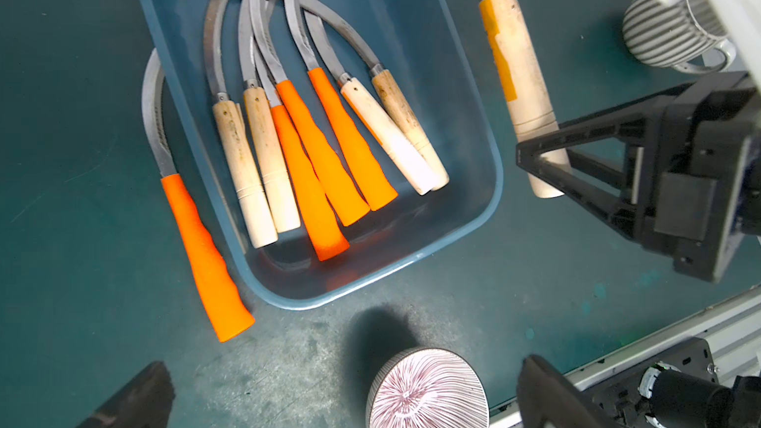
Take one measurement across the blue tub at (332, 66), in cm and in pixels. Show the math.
Real span ≈ 23.7 cm
Opposite edges: (181, 121), (452, 23)
Span in pixels = √((452 − 181)² + (121 − 23)²) = 288 px
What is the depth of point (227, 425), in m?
0.295
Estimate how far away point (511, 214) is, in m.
0.381
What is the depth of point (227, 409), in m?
0.296
